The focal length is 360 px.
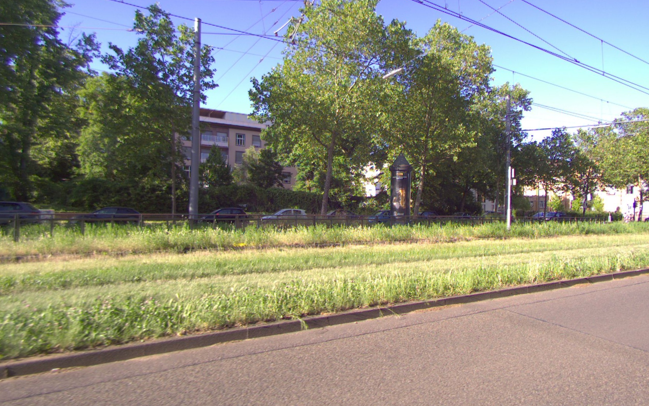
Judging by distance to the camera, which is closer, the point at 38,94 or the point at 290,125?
the point at 290,125

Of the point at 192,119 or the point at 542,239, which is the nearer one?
the point at 542,239

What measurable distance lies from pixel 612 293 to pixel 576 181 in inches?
1566

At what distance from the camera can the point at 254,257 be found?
7993mm

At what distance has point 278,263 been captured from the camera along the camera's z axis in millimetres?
7712

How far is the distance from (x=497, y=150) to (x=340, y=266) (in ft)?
110

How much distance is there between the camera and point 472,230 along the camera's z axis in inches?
631

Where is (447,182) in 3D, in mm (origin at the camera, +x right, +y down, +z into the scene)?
(17043, -2676, 49527)

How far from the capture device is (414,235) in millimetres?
14305

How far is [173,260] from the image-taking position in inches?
327

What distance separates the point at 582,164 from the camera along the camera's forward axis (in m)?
45.4

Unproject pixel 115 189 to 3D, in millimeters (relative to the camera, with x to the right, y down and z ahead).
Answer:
(-18820, -1215, 33176)

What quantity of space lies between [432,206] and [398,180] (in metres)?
26.9

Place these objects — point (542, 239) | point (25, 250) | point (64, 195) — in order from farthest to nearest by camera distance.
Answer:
point (64, 195) → point (542, 239) → point (25, 250)

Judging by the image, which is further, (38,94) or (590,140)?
(590,140)

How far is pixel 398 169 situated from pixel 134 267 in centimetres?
2108

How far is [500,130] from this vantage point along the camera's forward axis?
36112 mm

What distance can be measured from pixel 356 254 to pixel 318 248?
2.00 metres

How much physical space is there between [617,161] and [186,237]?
1875 inches

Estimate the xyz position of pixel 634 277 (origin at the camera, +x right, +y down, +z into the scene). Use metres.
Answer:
(6.76, 1.56, 7.70)

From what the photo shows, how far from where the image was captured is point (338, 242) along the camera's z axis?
12.2 metres

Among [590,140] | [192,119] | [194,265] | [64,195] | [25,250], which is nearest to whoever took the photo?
[194,265]

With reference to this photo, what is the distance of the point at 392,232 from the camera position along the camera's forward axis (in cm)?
1398
